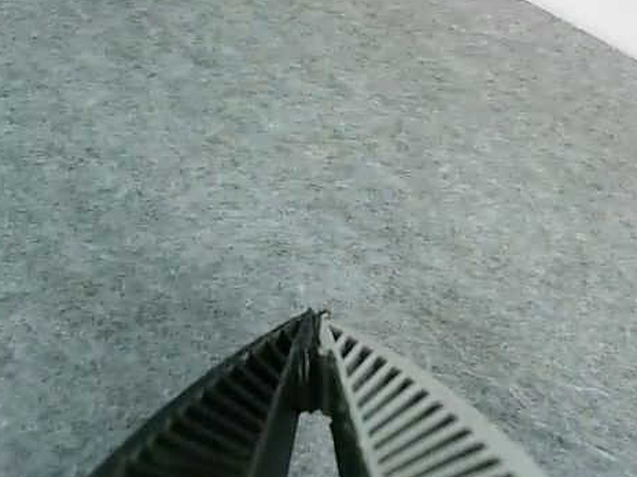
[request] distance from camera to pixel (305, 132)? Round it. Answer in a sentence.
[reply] It's roughly 32 centimeters from the lens.
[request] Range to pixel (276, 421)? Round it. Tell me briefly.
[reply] Somewhere near 10 centimeters.
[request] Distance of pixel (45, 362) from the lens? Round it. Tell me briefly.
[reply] About 22 centimeters.
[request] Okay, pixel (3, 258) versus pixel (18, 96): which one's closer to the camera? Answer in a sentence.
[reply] It's pixel (3, 258).
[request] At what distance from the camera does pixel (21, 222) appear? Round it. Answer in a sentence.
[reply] That's 25 centimeters.
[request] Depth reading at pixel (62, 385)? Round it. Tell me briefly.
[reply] Roughly 21 centimeters.
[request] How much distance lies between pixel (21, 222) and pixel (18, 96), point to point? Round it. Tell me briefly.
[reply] Looks like 8 centimeters.
